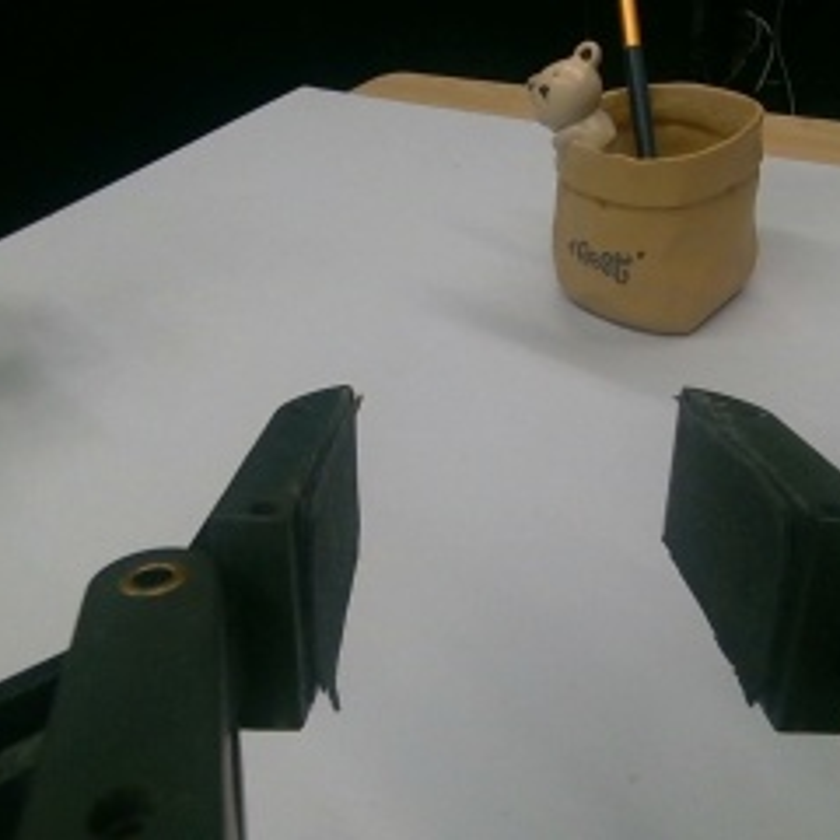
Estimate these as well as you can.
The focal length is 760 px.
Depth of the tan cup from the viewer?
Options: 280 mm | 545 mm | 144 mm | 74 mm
280 mm
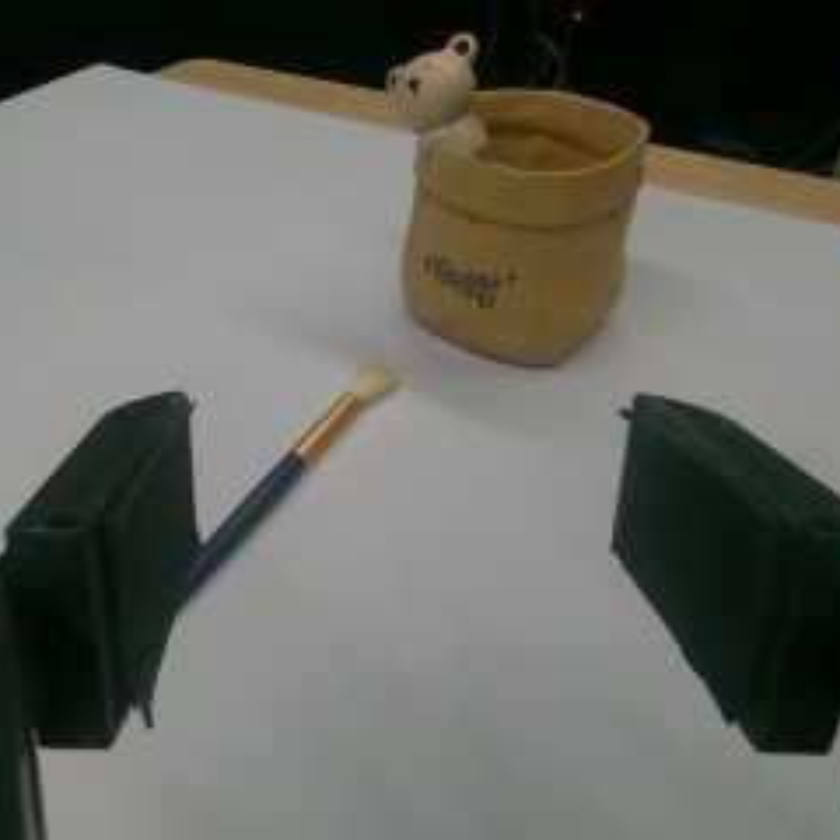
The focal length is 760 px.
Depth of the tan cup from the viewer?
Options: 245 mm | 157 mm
245 mm
